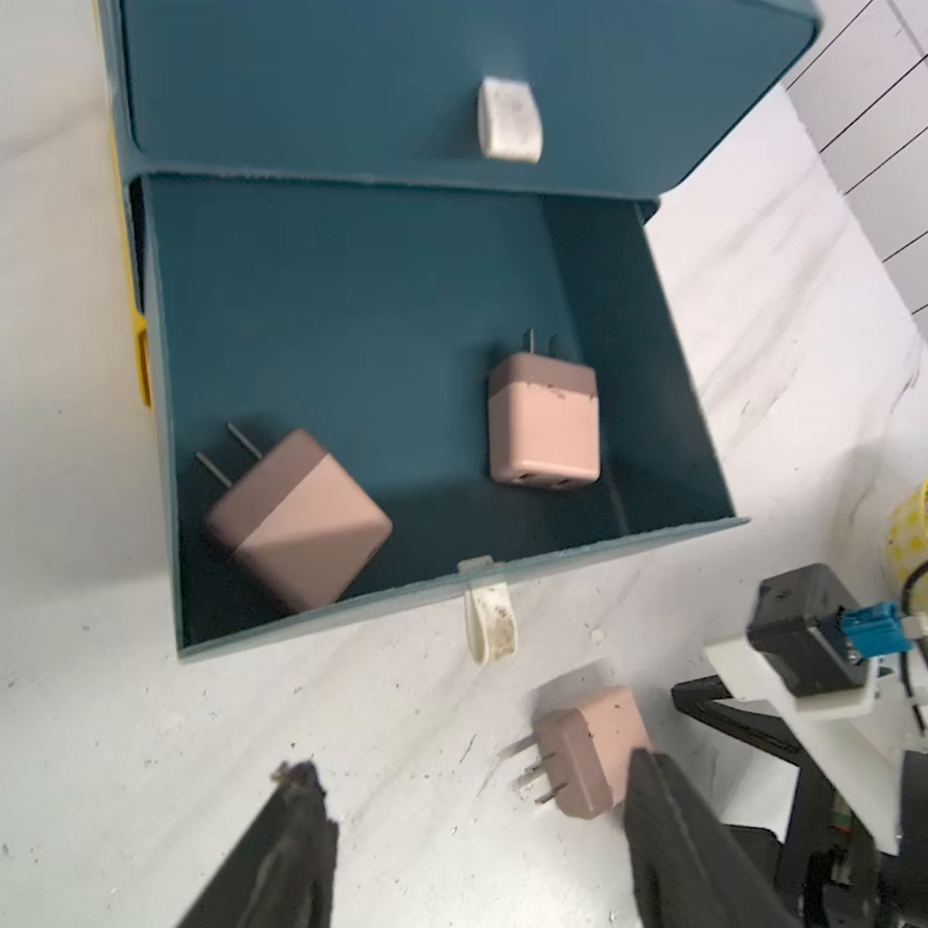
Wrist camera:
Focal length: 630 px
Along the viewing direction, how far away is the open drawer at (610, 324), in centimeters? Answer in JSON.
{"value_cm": 27.6}
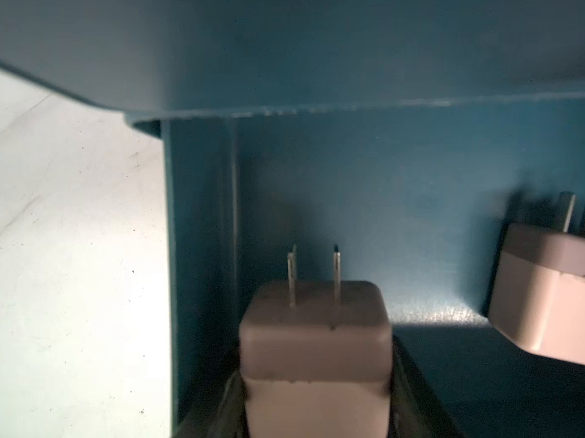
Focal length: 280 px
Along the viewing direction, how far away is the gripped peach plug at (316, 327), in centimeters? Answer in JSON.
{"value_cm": 7.4}
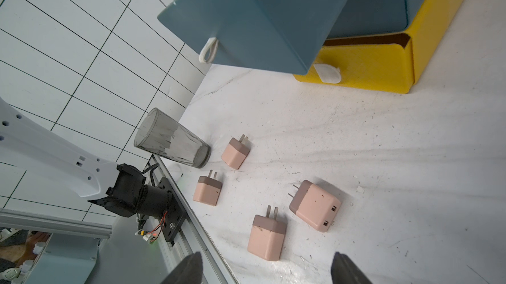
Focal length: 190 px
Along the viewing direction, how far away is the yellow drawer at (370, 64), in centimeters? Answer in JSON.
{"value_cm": 21.4}
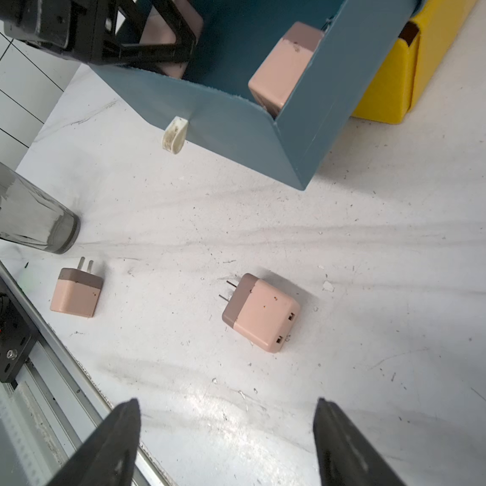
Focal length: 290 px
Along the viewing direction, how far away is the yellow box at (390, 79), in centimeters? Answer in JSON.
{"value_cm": 20.0}
